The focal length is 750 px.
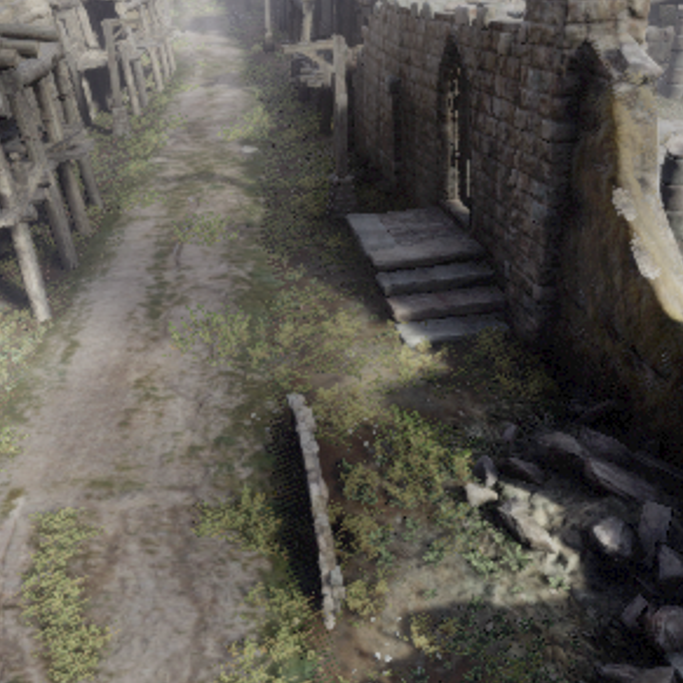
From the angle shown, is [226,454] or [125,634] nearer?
[125,634]

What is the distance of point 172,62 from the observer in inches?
1792

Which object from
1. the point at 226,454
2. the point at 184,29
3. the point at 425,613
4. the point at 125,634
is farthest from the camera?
the point at 184,29

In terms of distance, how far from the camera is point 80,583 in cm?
978

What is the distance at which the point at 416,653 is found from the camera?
30.9 ft

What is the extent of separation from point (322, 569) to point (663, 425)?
200 inches

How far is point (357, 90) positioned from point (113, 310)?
12932 mm

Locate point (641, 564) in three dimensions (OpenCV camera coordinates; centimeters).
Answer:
(354, 263, 1019)

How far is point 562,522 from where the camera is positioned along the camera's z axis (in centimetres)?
1071

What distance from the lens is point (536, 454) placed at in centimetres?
1161

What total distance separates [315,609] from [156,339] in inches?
267

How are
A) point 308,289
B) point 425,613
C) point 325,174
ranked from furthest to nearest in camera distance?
point 325,174 > point 308,289 > point 425,613

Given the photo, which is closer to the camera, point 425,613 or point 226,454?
point 425,613

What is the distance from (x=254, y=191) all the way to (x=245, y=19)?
46.3 m

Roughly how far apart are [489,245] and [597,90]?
5.16m

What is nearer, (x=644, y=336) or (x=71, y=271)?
(x=644, y=336)

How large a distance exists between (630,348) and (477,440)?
102 inches

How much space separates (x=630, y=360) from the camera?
465 inches

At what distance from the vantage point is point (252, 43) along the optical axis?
5337cm

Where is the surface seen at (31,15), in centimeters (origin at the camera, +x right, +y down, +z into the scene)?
(-1120, -1181, 2472)

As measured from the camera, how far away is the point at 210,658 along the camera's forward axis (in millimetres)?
8962

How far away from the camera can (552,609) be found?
9970 mm

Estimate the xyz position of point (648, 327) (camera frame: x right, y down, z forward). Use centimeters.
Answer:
(411, -27, 1112)
